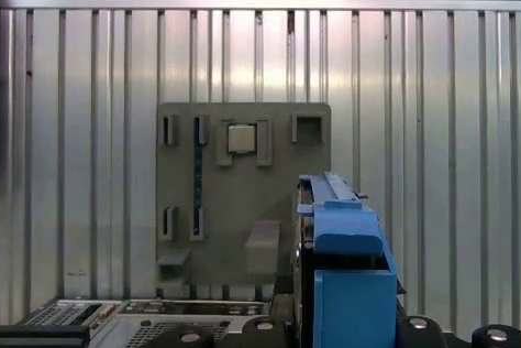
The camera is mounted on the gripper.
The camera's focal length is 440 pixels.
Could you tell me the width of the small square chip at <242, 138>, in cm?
~3.2 cm

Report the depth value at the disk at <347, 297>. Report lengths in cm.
~11.0 cm

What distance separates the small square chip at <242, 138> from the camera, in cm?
~51.7 cm

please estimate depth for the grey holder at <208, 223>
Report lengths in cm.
~52.2 cm

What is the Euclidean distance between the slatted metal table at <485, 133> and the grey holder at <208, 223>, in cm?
~35.8 cm

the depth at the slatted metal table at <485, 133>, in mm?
~544 mm

